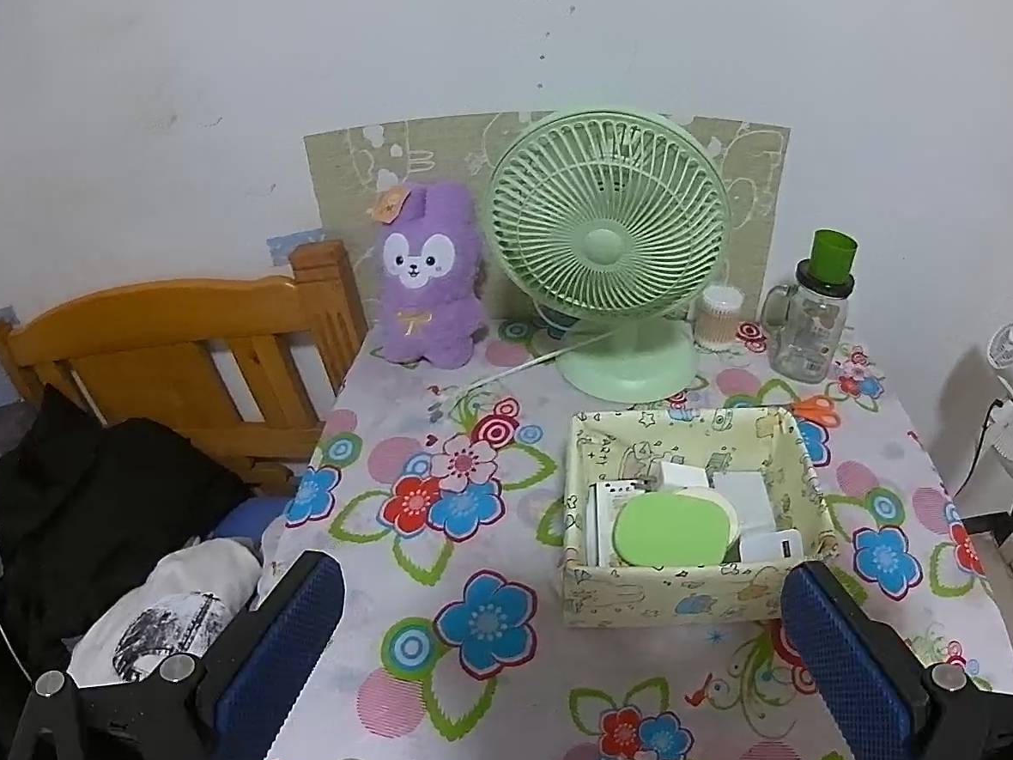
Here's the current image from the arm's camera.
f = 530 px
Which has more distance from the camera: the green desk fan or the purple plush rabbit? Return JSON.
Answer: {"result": "purple plush rabbit"}
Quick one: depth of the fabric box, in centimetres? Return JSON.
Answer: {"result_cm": 46.4}
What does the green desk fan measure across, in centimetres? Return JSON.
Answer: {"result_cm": 21.4}
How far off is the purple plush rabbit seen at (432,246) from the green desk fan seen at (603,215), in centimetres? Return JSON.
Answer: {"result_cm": 25.8}
